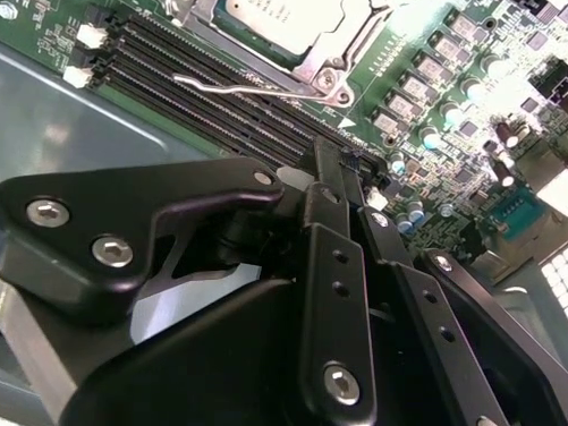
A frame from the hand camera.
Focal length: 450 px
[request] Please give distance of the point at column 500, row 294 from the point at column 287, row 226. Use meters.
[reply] 0.147 m
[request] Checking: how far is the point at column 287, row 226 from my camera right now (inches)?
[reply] 4.5 in
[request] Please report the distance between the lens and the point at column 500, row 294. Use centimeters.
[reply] 21.3 cm
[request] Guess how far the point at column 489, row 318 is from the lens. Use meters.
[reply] 0.102 m
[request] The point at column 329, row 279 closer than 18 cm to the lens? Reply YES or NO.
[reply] YES
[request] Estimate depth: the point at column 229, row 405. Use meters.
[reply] 0.063 m
